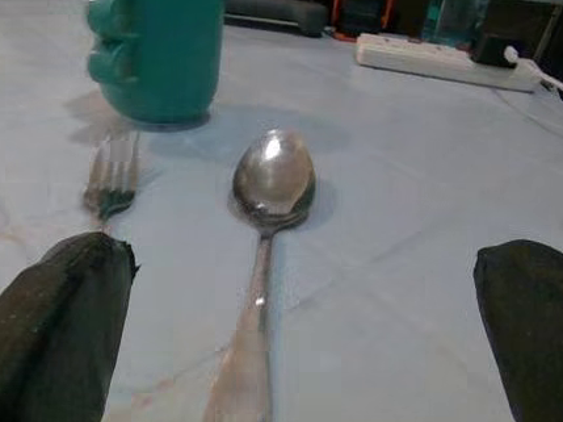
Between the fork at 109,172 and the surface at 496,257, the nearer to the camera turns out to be the surface at 496,257.
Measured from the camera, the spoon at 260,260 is 0.217 metres away.
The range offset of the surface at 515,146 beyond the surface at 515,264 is 0.311 metres.
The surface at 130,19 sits 0.280 metres from the camera.
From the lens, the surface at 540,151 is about 0.396 metres away.
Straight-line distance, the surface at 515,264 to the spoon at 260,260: 0.136 metres.
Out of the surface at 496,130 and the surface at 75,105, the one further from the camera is the surface at 496,130.
